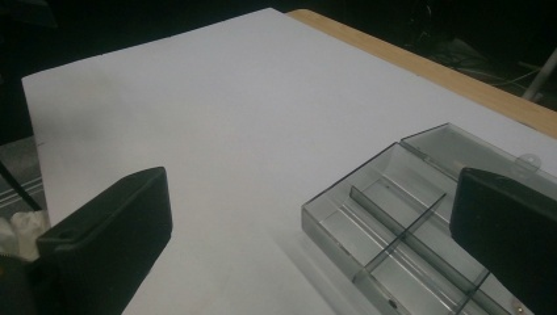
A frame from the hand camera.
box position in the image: (394, 230)
